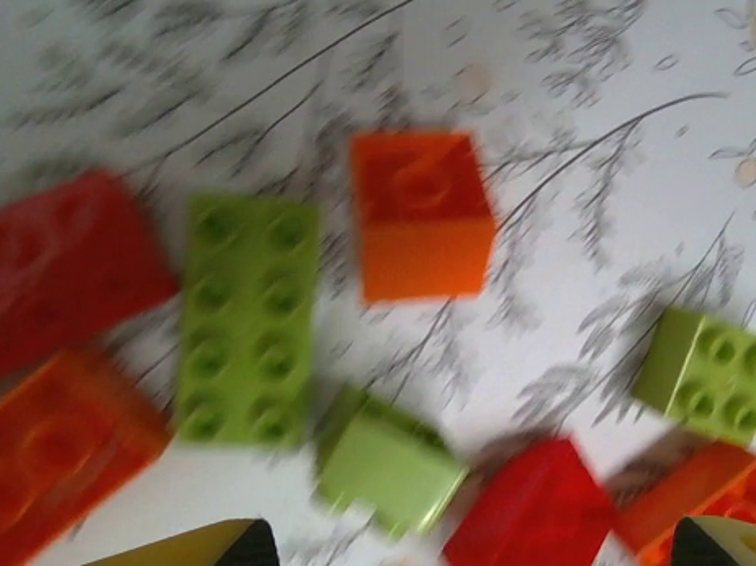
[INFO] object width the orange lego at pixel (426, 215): 30 mm
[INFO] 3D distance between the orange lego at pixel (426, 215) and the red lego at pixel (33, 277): 86 mm
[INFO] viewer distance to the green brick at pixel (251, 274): 154 mm
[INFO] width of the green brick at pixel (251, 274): 30 mm
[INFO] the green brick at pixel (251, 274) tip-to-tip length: 60 mm
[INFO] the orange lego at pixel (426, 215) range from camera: 145 mm
